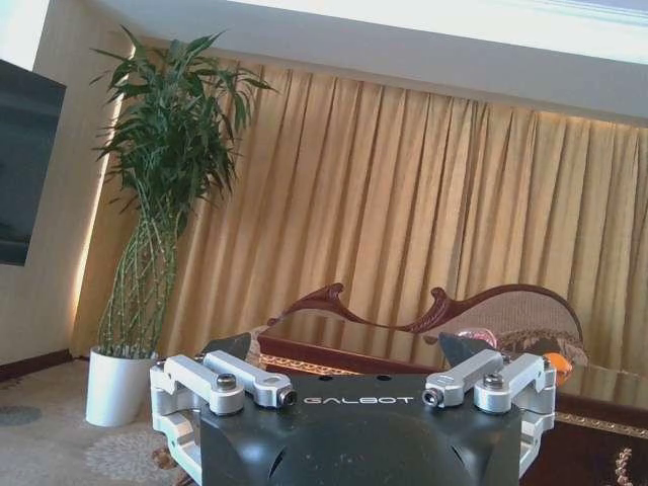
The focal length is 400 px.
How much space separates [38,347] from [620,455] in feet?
9.86

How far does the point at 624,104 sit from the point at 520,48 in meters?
0.91

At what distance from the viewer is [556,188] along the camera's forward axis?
110.69 inches

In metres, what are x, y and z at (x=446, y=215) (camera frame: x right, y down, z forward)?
(0.830, -0.227, 2.739)

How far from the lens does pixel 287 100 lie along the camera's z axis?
2.88 m

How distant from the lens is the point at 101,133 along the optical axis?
2.75 m

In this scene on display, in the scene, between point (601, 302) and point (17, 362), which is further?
point (601, 302)

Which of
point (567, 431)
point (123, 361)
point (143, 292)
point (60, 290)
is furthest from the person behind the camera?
point (60, 290)

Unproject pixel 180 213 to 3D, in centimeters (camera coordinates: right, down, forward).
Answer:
(-83.0, -20.1, 228.5)

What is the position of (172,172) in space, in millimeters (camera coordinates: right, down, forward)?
(-788, -390, 2051)

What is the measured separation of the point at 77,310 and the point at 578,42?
344.7cm

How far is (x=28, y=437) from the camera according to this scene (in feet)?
5.66

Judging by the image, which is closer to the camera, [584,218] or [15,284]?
[15,284]

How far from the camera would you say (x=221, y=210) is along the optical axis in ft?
9.28

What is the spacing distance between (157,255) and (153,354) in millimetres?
520

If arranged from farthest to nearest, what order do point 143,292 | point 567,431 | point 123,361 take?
point 143,292
point 123,361
point 567,431

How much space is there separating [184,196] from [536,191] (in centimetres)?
234.7

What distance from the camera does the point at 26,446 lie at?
1661mm

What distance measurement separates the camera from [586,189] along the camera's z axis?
2.79 meters

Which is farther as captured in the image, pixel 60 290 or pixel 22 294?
pixel 60 290

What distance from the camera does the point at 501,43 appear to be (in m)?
2.04

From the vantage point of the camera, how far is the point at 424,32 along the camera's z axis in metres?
2.07

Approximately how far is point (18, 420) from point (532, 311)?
2.61m
